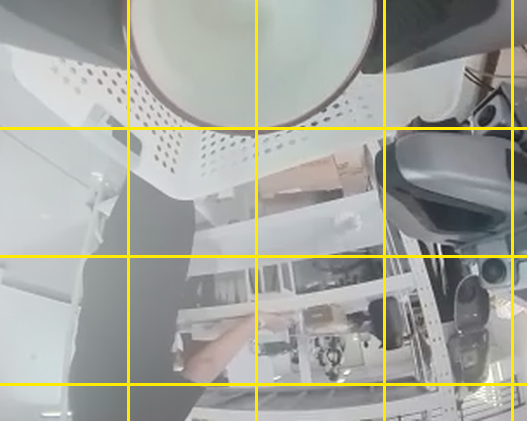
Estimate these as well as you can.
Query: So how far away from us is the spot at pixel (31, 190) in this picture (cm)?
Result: roughly 188 cm
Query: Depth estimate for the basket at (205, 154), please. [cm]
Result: roughly 36 cm
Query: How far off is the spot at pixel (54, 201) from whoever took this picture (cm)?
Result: roughly 205 cm
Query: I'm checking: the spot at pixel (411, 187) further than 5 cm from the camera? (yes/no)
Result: yes
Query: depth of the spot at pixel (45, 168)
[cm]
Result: roughly 167 cm
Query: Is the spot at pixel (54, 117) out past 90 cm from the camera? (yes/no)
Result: yes
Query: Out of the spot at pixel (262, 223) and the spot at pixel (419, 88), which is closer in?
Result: the spot at pixel (419, 88)
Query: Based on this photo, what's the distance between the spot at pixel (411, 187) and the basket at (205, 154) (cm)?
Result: roughly 29 cm
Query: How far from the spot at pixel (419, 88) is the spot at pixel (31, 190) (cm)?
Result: roughly 280 cm
